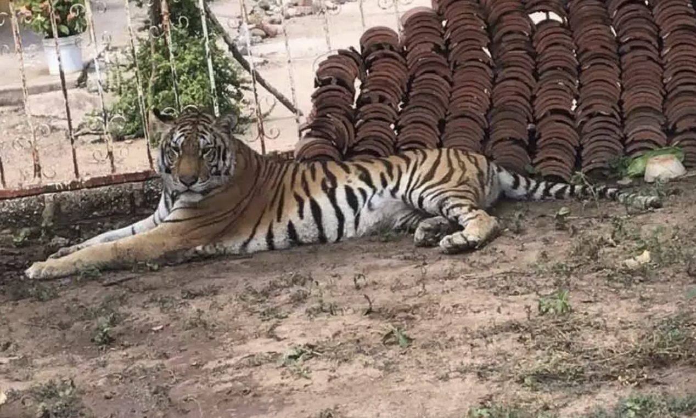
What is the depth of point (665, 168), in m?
7.695
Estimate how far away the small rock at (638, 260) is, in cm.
599.6
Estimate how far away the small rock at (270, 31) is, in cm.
1487.5
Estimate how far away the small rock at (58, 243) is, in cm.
772.3
